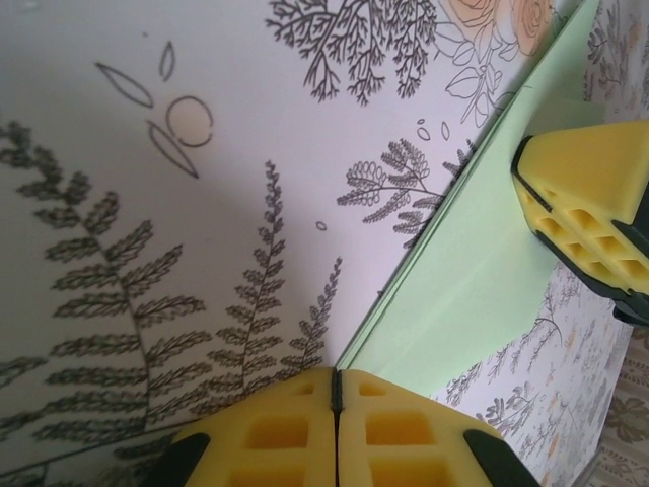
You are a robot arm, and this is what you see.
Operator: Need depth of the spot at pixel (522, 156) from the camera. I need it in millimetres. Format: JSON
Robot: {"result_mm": 138}
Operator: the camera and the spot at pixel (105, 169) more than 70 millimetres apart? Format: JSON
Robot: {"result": false}
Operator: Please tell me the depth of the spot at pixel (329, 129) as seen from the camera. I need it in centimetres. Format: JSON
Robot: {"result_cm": 7.8}
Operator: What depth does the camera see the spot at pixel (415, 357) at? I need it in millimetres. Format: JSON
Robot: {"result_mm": 121}
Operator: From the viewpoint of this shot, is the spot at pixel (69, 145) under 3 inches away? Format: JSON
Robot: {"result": true}
